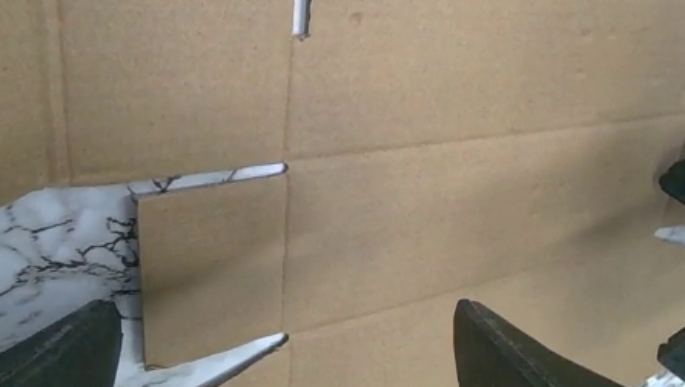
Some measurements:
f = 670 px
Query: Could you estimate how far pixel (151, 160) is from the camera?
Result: Roughly 142 mm.
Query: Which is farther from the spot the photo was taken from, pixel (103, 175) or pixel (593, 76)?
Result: I'd go with pixel (593, 76).
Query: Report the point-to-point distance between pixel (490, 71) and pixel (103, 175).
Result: Approximately 110 mm.
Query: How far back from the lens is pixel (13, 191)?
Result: Its depth is about 128 mm.
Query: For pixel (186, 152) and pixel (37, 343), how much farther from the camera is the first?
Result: It's 35 mm farther away.
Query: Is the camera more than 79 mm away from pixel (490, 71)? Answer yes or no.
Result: yes
